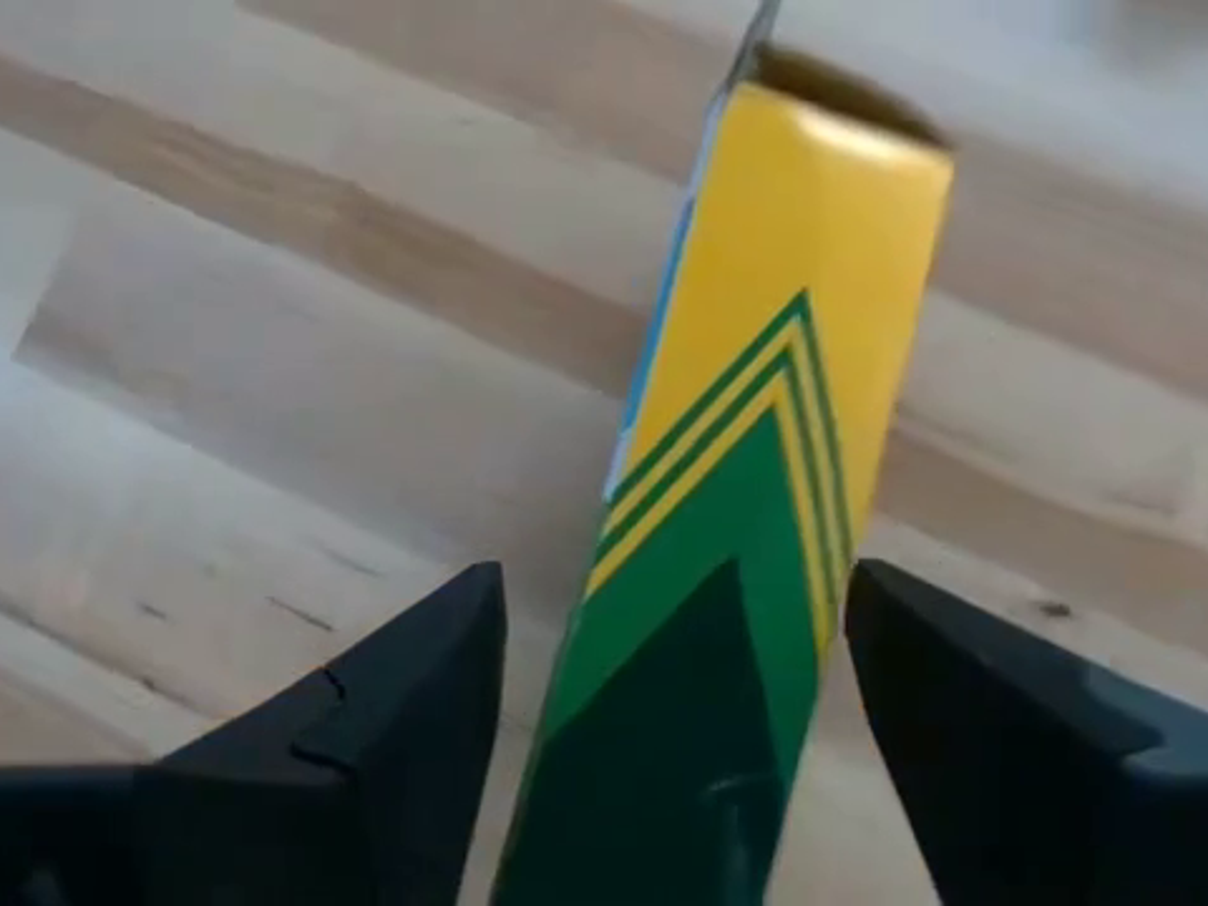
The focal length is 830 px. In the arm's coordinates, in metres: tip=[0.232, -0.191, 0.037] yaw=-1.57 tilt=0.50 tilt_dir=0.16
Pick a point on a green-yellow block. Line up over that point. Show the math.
Green-yellow block: pixel (733, 429)
Spot straight below the gripper: (685, 596)
Error right in the picture ≈ 0.005 m
Error up in the picture ≈ 0.019 m
Picture right, in the arm's axes = (cos(yaw), sin(yaw)) = (cos(-1.57), sin(-1.57)) = (0.001, -1.000)
Picture up, in the arm's axes = (-sin(yaw), cos(yaw)) = (1.000, 0.001)
Move = error right × picture right + error up × picture up = 0.005 × (0.001, -1.000) + 0.019 × (1.000, 0.001) = (0.019, -0.005) m
Target = tip + move = (0.232, -0.191) + (0.019, -0.005) = (0.251, -0.196) m
Distance to move = √(0.019² + (-0.005)²) = 0.01965 m
Already lined up (within 0.02 m)? 0.01965 < 0.02, so yes
